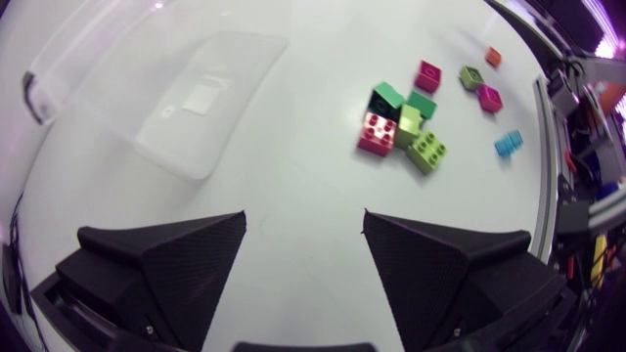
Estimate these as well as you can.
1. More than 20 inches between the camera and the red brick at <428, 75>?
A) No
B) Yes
A
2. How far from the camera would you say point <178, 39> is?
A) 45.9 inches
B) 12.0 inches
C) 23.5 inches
B
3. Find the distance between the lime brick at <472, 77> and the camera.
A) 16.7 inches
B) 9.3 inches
B
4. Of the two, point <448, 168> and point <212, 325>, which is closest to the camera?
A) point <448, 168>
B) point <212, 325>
B
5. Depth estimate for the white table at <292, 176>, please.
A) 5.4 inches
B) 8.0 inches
B
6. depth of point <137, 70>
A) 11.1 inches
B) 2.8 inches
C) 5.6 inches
A
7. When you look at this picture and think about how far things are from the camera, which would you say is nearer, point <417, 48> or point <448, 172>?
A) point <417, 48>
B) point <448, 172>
B
